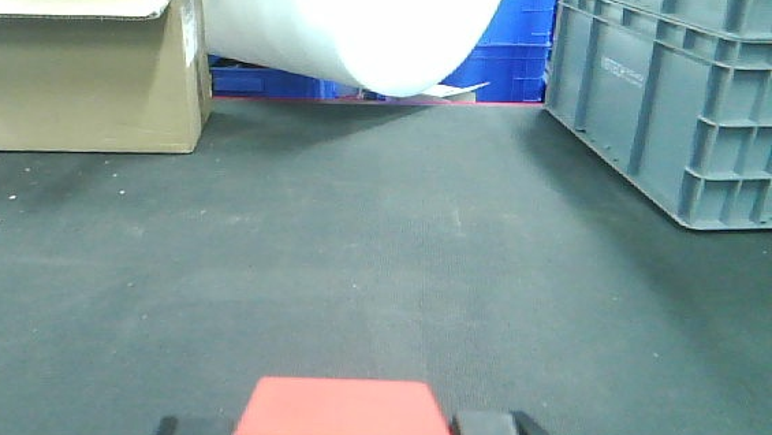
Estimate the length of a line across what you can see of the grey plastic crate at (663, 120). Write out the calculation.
Real span ≈ 21.1 cm
Opposite edges: (643, 191), (690, 28)
Span in pixels = √((690 - 643)² + (191 - 28)²) = 170 px
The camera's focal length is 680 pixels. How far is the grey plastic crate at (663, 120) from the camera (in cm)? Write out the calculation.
Depth = focal length × real span / span in pixels = 680 × 21.1 / 170 = 84.4 cm
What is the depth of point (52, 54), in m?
1.03
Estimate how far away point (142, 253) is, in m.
0.80
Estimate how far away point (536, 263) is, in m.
0.78
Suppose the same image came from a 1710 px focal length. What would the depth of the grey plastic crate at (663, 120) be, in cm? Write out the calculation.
Depth = focal length × real span / span in pixels = 1710 × 21.1 / 170 = 212.2 cm
